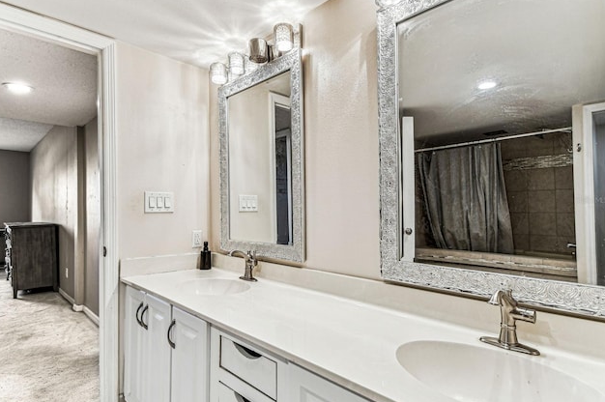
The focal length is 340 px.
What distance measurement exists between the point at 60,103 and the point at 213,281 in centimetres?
264

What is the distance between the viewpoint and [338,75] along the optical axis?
1.49 m

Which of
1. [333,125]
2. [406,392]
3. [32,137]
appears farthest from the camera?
[32,137]

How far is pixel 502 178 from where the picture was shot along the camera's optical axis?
1.05 metres

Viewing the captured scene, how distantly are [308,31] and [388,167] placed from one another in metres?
0.82

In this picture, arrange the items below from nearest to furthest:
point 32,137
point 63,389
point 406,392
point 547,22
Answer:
point 406,392
point 547,22
point 63,389
point 32,137

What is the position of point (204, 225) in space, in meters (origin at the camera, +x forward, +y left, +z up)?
(2.23, 0.64, -0.16)

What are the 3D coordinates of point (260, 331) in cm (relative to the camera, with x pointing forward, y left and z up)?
(103, 13, -40)

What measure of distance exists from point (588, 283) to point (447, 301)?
0.37 m

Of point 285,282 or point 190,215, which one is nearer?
point 285,282

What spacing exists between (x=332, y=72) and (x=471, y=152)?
27.5 inches

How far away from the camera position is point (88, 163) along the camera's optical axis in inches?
150

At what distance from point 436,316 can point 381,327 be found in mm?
206

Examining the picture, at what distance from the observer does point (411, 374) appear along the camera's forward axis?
2.82 feet

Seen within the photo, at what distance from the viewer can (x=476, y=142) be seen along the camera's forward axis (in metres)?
1.10

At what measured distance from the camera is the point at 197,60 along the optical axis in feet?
6.96

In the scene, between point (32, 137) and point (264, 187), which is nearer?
point (264, 187)

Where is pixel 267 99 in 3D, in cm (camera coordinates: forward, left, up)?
(184, 19, 55)

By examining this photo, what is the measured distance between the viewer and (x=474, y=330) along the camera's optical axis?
1051mm

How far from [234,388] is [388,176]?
0.90 m

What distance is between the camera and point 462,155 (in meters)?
1.14

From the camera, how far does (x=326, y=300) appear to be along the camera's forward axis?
1.40 metres

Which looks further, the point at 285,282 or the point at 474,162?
the point at 285,282
